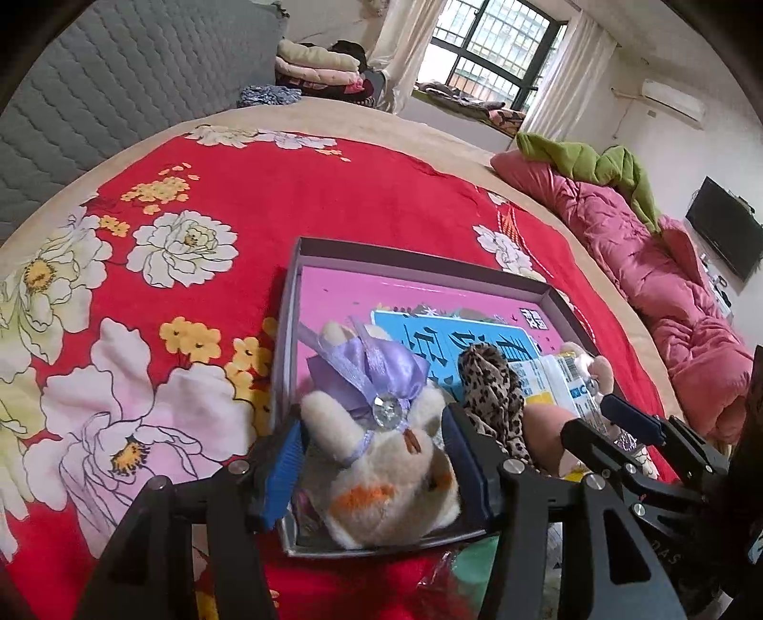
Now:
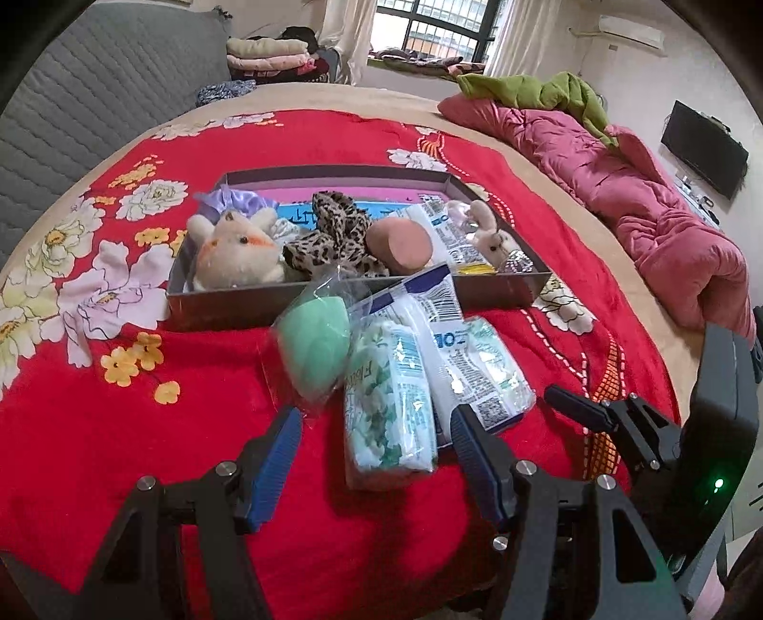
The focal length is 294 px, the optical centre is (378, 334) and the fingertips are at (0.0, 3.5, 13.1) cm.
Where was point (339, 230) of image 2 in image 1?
[507, 425]
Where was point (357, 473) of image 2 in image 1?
out of view
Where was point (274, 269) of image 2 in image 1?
[451, 510]
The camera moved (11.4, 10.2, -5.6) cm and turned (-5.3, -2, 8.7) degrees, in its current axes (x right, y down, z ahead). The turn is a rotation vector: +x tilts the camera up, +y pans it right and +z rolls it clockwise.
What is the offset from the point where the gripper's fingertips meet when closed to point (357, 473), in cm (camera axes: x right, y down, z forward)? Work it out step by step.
Same point in image 1: out of view, so can't triangulate
Depth ~ 11.6 cm
Right of the camera ~ -0.9 cm
Down from the camera ~ 6.0 cm
From the fingertips = (right, down, depth) - fingertips = (-0.9, 6.0, 11.6) - (0.0, 3.5, 13.1) = (-0.9, 2.5, -1.5) cm
Between the fingers? no
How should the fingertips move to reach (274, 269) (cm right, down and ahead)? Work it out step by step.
Same point in image 1: (451, 510)
Lens distortion: too large to triangulate
Depth ~ 17.3 cm
Right of the camera ~ -6.5 cm
Down from the camera ~ -4.0 cm
From the fingertips = (right, down, depth) - fingertips = (-6.5, -4.0, 17.3) - (0.0, 3.5, 13.1) = (-6.5, -7.5, 4.2) cm
Between the fingers? no
